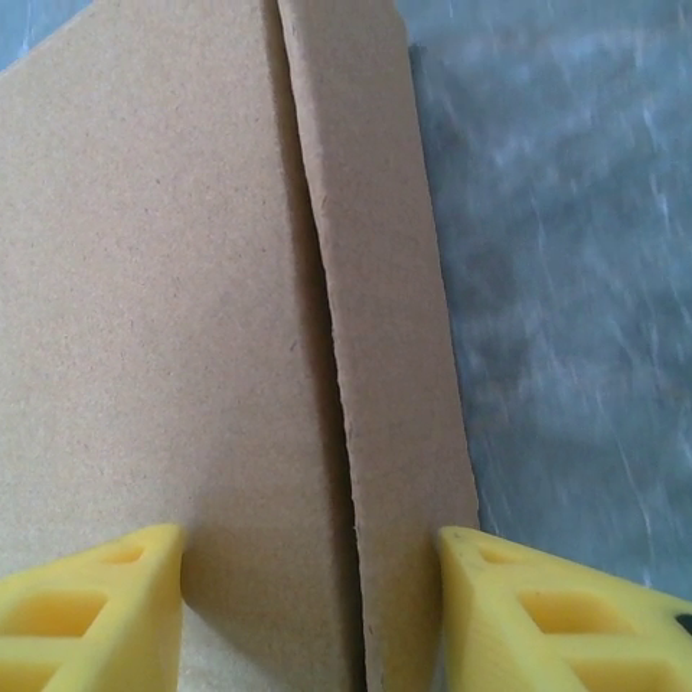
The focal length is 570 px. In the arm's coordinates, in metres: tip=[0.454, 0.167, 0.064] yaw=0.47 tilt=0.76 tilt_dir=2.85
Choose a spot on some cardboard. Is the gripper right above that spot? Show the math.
Cardboard: pixel (143, 299)
Where the gripper would land: (313, 553)
Gap right in the picture ≈ -0.032 m
Gap up in the picture ≈ 0.043 m
Picture right, in the arm's axes = (cos(yaw), sin(yaw)) = (cos(0.47), sin(0.47)) = (0.892, 0.453)
Picture up, in the arm's axes = (-sin(yaw), cos(yaw)) = (-0.453, 0.892)
Move = gap right × picture right + gap up × picture up = -0.032 × (0.892, 0.453) + 0.043 × (-0.453, 0.892) = (-0.048, 0.024) m
Goal = tip + move = (0.454, 0.167) + (-0.048, 0.024) = (0.406, 0.191) m
Length of the move = √((-0.048)² + 0.024²) = 0.054 m
Lined up (within 0.02 m)? 0.054 ≥ 0.02, so no
